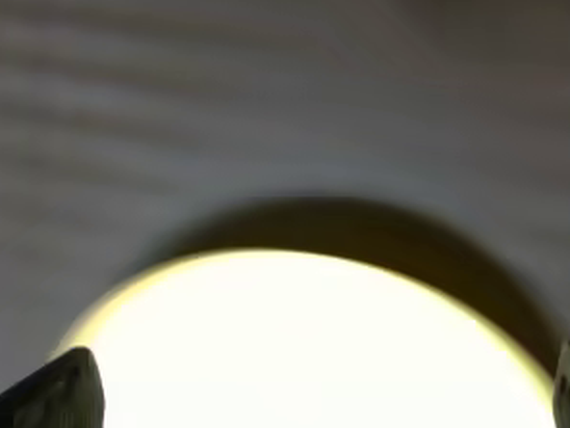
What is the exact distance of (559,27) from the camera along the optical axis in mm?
176

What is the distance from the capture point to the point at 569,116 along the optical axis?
0.182 m

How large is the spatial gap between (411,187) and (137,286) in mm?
106

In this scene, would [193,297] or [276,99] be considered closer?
[276,99]

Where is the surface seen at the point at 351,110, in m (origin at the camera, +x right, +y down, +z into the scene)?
(0.021, -0.033, 0.198)

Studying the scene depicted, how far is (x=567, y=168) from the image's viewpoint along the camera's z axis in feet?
0.610

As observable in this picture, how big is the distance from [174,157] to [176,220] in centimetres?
2.3

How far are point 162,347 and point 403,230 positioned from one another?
100 millimetres

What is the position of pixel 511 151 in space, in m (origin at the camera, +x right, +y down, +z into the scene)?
(0.070, -0.019, 0.189)

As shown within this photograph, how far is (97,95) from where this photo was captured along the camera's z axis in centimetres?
21.8

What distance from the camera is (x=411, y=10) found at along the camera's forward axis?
7.28 inches

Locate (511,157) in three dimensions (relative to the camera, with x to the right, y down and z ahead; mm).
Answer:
(70, -18, 189)

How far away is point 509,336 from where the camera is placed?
20.4 centimetres

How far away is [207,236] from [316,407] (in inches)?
2.84

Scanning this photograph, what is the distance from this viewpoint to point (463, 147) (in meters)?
0.192

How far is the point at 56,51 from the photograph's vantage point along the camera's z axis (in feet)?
0.712

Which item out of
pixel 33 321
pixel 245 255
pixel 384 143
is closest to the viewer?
pixel 384 143

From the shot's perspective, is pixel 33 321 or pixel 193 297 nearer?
pixel 193 297

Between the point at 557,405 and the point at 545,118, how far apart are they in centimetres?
12.0

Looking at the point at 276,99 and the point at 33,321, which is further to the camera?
the point at 33,321

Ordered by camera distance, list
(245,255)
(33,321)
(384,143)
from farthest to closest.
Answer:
(33,321)
(245,255)
(384,143)

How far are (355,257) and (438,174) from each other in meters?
0.039

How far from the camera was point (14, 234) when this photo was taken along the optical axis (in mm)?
241
